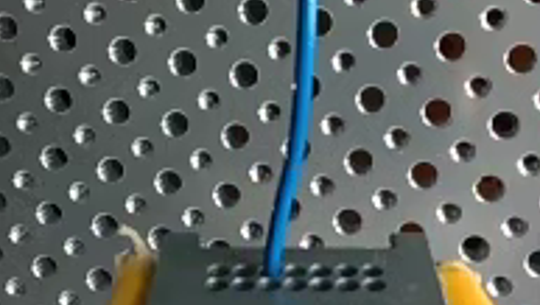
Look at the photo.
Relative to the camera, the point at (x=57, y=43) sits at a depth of 27.3cm.
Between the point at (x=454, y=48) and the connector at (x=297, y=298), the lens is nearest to the connector at (x=297, y=298).
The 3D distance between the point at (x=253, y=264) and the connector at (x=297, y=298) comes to 1.1cm.
